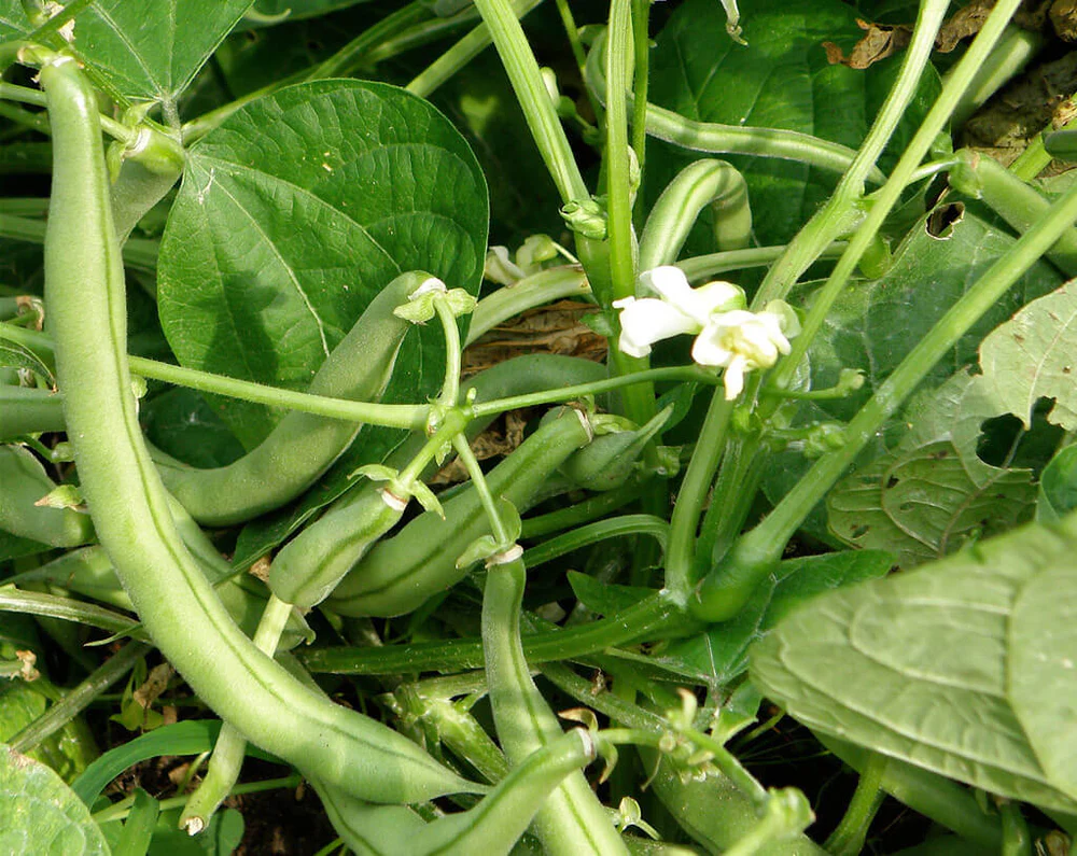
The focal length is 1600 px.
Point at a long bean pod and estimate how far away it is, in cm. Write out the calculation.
Location: (148, 507)
Edges: (45, 60), (352, 793)
Size in the image = sqrt((352 - 45)^2 + (793 - 60)^2) = 795 px
Actual size ≈ 12.1 cm
Distance from the camera = focal length * actual size / size in the image = 1600 * 12.1 / 795 = 24.4 cm
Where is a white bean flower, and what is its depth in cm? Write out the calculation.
Location: (709, 324)
Edges: (614, 303), (788, 346)
Size in the image = sqrt((788 - 614)^2 + (346 - 303)^2) = 179 px
Actual size ≈ 2.6 cm
Distance from the camera = focal length * actual size / size in the image = 1600 * 2.6 / 179 = 23.2 cm
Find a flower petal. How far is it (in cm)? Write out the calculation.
Location: (649, 324)
Edges: (620, 330), (691, 319)
Size in the image = sqrt((691 - 620)^2 + (330 - 319)^2) = 72 px
Actual size ≈ 1.1 cm
Distance from the camera = focal length * actual size / size in the image = 1600 * 1.1 / 72 = 24.4 cm
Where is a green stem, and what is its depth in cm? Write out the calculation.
Location: (534, 647)
Edges: (311, 670), (699, 625)
Size in the image = sqrt((699 - 311)^2 + (670 - 625)^2) = 391 px
Actual size ≈ 6.9 cm
Distance from the camera = focal length * actual size / size in the image = 1600 * 6.9 / 391 = 28.2 cm
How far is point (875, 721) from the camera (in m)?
0.222
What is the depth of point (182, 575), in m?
0.245
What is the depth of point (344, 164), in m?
0.297
